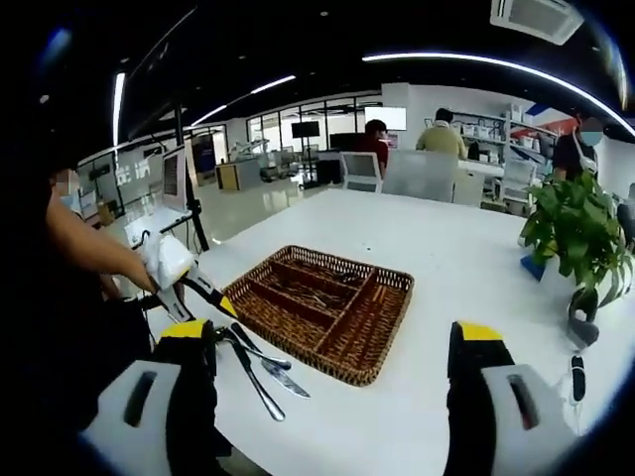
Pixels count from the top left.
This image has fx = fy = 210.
viewer distance to the loose utensils seen at (x=260, y=362): 12 inches.
the basket seen at (x=389, y=295) depth from viewpoint: 17 inches.
pixel (x=363, y=313) depth (from camera): 16 inches.
nearer the camera, pixel (x=166, y=265) or pixel (x=330, y=352): Pixel (x=166, y=265).
